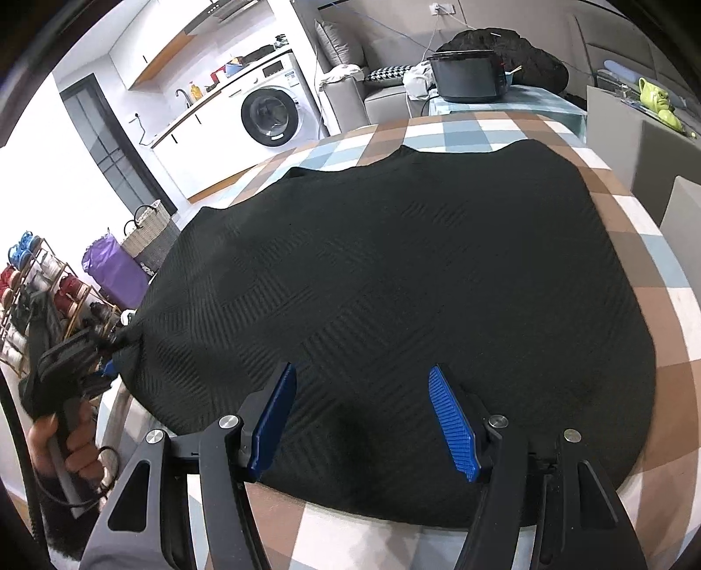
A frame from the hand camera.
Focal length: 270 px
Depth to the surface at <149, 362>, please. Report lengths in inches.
Approx. 7.7 inches.
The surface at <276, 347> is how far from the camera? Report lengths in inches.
Approx. 6.7 inches.
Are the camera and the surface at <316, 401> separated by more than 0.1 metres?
Yes.
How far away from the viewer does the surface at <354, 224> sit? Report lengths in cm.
Approx. 23.3 centimetres.
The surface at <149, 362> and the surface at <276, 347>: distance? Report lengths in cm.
Approx. 15.2 centimetres.
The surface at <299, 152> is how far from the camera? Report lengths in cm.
Approx. 51.6 centimetres.
